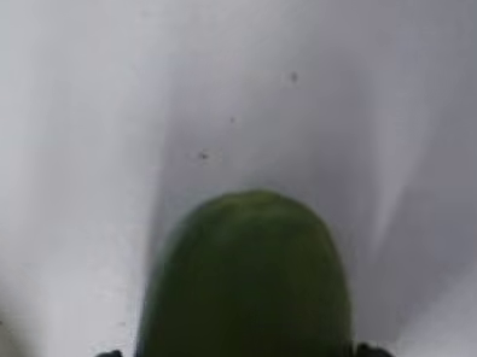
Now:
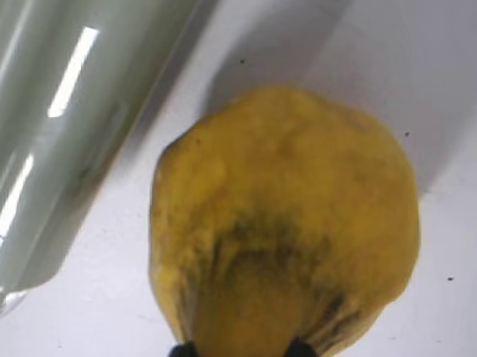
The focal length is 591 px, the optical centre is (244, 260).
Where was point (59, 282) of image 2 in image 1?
out of view
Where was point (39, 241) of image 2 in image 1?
out of view
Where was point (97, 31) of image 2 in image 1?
out of view
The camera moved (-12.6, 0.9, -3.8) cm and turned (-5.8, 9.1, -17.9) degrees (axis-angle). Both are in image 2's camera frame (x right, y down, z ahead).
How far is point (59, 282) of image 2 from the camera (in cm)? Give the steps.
Same point in image 1: out of view, so can't triangulate
Estimated depth ~ 20.8 cm
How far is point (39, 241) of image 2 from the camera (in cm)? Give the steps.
Same point in image 1: out of view, so can't triangulate
Estimated depth ~ 13.6 cm
